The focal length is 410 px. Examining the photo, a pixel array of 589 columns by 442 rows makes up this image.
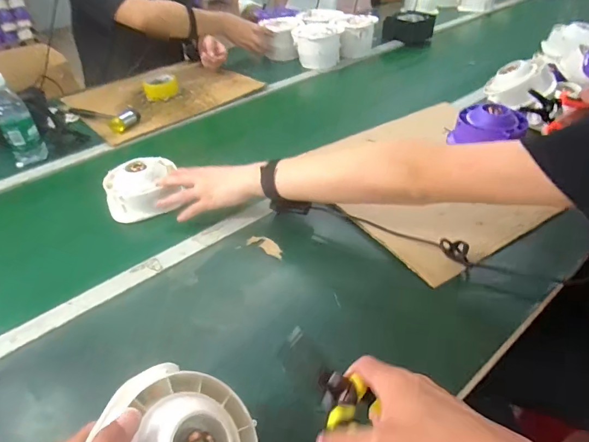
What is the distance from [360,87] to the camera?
1.335 meters

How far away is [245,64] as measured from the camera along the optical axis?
140.2cm

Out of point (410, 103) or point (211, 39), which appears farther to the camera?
point (410, 103)

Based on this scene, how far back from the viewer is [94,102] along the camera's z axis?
1.140 m

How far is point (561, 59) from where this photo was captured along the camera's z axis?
923 millimetres

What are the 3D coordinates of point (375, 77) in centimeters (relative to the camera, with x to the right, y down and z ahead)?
(27.0, -47.4, 135.0)

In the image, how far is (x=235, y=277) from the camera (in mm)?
586

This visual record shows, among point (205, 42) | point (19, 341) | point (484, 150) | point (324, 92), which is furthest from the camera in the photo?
point (324, 92)

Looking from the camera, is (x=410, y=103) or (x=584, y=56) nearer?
(x=584, y=56)

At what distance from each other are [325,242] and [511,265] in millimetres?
263

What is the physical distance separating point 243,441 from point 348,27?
3.818 ft

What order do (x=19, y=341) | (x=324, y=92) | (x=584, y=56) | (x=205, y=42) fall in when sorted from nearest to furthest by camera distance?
(x=19, y=341) < (x=584, y=56) < (x=205, y=42) < (x=324, y=92)

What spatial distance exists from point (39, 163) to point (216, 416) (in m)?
0.808

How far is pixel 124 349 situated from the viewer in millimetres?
514

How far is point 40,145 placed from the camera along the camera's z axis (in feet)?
2.954

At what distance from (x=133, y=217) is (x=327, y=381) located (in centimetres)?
53.7

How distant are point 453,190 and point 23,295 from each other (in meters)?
0.664

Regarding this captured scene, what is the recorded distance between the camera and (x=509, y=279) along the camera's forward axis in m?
0.538

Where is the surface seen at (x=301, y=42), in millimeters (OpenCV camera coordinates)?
(19, -524, 1194)

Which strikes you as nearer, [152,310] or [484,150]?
[484,150]

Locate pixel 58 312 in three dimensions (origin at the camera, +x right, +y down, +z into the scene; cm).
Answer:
(-33.4, 12.9, 57.6)

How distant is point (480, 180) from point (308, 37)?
2.792 ft

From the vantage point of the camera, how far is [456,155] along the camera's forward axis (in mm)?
503
